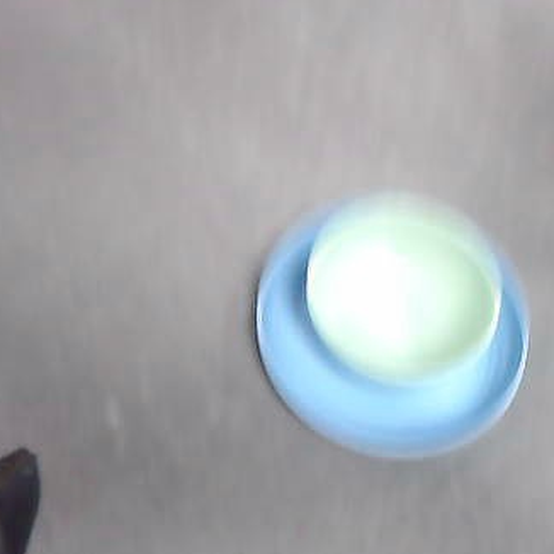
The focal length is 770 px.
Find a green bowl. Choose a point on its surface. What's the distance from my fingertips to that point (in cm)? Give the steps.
Where the fingertips would meet: at (333, 466), depth ≈ 12.3 cm
Green bowl: at (403, 276), depth ≈ 60.6 cm
Ahead = object depth - fingertip depth = 60.6 - 12.3 = 48.3 cm
Right of the fingertips ≈ 5.9 cm
Down from the fingertips ≈ -3.4 cm
Distance = √(ahead² + right² + down²) = √(48.3² + 5.9² + (-3.4)²) = 48.8 cm
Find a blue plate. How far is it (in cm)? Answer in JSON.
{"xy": [373, 417], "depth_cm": 54.0}
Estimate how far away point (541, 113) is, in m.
0.723
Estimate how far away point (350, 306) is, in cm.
58.6
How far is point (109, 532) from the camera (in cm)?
49.1
